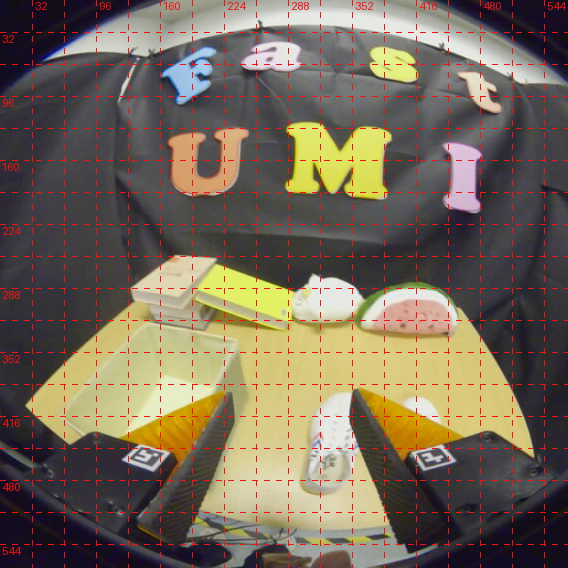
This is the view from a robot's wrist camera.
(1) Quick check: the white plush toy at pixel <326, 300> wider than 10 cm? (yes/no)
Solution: yes
